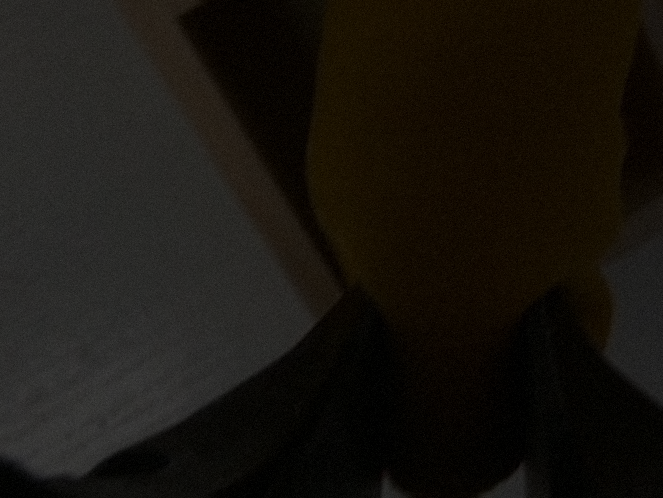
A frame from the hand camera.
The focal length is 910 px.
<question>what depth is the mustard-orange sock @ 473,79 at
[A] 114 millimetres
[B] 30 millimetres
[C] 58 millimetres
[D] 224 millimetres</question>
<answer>[A] 114 millimetres</answer>
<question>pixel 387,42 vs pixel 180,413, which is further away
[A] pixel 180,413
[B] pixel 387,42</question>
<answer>[A] pixel 180,413</answer>
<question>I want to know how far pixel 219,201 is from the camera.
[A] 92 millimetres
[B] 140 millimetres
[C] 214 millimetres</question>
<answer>[C] 214 millimetres</answer>
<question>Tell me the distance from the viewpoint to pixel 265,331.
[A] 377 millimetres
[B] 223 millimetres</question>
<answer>[B] 223 millimetres</answer>
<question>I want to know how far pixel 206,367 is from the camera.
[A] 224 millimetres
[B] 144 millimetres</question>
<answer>[A] 224 millimetres</answer>
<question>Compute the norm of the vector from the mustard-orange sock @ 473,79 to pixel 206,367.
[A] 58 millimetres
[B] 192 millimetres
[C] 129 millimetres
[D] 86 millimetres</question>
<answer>[C] 129 millimetres</answer>
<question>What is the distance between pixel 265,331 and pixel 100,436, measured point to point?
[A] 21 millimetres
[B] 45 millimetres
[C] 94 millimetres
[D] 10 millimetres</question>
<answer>[B] 45 millimetres</answer>
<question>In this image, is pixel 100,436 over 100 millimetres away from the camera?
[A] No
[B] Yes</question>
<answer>[B] Yes</answer>
